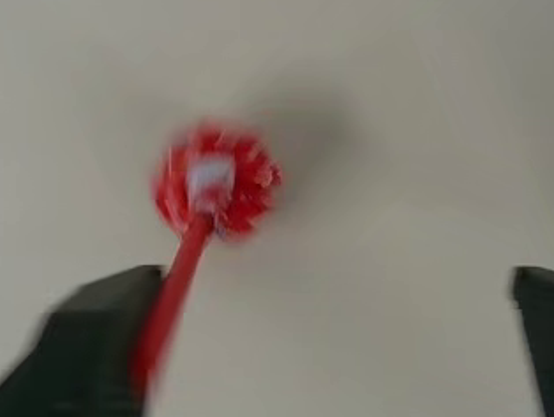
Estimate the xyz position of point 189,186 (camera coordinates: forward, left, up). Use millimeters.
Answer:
(136, 17, 4)

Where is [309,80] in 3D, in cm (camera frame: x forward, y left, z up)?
(14.8, -0.7, 2.7)

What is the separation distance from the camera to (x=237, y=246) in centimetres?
14.4

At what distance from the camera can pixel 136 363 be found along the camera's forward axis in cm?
8.0

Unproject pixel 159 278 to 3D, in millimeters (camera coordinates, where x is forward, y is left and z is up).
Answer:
(94, 16, -9)

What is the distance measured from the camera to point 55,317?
0.261 feet

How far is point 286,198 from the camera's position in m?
0.146

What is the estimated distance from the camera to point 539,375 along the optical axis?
0.308 feet

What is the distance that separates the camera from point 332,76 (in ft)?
0.482

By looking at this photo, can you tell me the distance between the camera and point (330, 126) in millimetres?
146

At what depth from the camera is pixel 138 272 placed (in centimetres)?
9.4

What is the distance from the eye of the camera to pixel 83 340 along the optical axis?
0.075m
